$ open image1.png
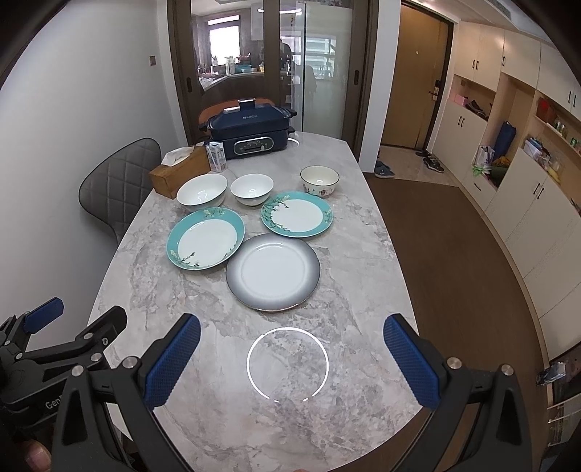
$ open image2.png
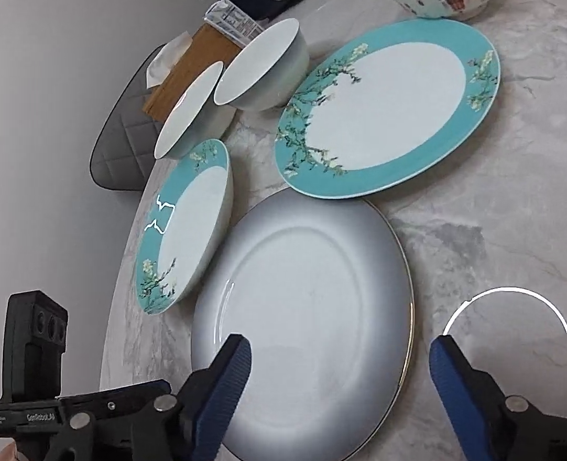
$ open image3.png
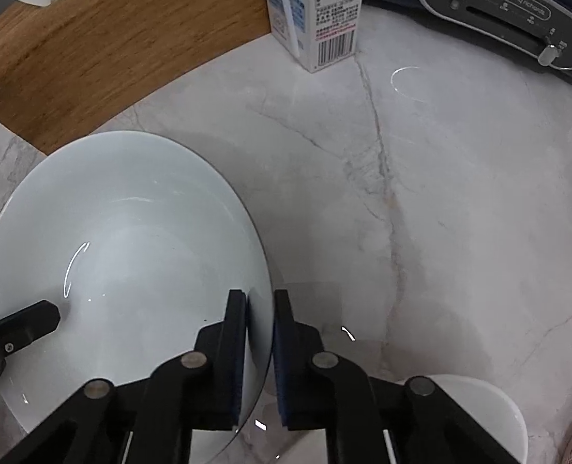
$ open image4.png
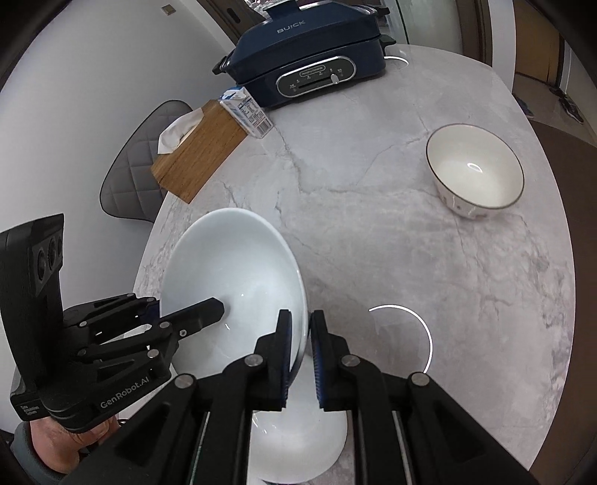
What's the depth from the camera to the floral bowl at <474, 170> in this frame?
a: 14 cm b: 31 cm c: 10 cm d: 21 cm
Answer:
d: 21 cm
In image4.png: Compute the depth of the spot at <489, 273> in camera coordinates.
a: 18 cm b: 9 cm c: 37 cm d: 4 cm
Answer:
a: 18 cm
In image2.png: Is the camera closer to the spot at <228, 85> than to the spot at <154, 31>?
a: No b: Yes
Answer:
b: Yes
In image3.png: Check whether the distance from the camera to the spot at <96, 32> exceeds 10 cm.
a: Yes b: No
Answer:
a: Yes
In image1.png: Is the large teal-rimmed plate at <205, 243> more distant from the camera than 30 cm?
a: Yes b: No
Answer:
a: Yes
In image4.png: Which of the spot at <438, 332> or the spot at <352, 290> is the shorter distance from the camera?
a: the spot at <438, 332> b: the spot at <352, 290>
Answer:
a: the spot at <438, 332>
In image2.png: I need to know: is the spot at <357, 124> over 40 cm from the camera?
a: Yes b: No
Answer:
b: No
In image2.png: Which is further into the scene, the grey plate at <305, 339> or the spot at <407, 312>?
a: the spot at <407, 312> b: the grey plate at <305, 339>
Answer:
b: the grey plate at <305, 339>
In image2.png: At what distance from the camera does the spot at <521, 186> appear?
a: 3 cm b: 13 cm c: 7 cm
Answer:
b: 13 cm
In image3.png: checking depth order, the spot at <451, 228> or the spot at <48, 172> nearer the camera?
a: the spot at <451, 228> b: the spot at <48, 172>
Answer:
b: the spot at <48, 172>
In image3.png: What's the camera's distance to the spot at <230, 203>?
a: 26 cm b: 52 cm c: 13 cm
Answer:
c: 13 cm
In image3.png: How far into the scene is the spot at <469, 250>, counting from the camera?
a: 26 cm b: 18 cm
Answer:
b: 18 cm
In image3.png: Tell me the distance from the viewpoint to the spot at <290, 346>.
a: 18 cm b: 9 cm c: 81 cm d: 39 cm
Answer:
b: 9 cm
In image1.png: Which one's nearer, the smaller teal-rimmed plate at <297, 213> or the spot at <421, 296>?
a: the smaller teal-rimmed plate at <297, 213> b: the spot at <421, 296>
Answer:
a: the smaller teal-rimmed plate at <297, 213>
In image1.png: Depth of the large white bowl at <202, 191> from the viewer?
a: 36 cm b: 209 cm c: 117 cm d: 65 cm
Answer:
d: 65 cm
